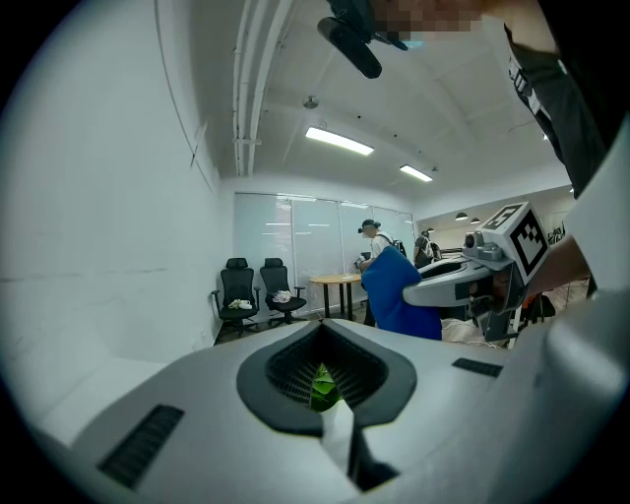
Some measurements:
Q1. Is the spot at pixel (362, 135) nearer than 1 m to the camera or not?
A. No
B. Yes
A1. A. No

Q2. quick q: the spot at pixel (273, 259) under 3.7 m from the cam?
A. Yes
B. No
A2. A. Yes

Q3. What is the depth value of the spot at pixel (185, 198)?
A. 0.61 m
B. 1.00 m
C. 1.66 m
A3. B. 1.00 m

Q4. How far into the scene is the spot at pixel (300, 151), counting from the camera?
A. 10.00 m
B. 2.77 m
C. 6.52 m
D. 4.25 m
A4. B. 2.77 m

